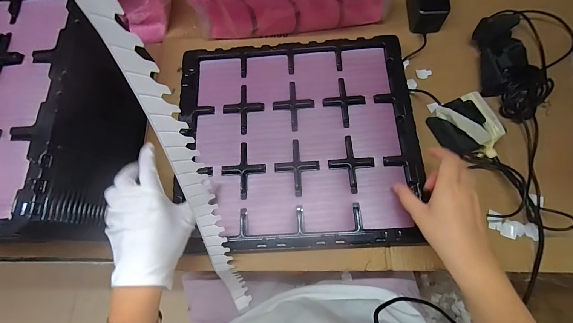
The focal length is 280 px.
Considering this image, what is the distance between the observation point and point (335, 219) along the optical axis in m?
0.40

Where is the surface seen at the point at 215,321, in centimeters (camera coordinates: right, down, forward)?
(-12.9, 28.9, 50.2)

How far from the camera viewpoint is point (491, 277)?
29.6 cm

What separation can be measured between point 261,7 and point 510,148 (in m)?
0.47

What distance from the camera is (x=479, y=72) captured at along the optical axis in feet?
1.56

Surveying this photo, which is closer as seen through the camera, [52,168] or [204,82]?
[52,168]

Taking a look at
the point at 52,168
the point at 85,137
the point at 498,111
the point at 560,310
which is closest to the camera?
the point at 52,168

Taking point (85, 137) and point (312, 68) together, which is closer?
point (85, 137)

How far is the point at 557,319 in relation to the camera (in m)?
0.69

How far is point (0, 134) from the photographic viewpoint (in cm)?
32.4

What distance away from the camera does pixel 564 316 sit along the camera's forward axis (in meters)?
0.67

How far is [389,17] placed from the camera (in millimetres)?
530

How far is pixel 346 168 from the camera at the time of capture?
16.48 inches

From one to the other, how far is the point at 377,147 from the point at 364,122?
4.5 cm

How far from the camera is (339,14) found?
50.8 cm

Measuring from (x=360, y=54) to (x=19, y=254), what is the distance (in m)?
0.67

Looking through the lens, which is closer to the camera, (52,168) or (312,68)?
(52,168)

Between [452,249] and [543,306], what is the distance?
0.71 metres

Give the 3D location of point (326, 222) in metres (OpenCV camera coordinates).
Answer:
(0.057, 0.088, 0.399)

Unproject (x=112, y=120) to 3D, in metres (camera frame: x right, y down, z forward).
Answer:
(-0.248, -0.058, 0.397)

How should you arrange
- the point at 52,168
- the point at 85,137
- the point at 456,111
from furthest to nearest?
the point at 456,111 → the point at 85,137 → the point at 52,168

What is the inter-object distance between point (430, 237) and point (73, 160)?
1.444 feet

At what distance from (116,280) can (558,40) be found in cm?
74.9
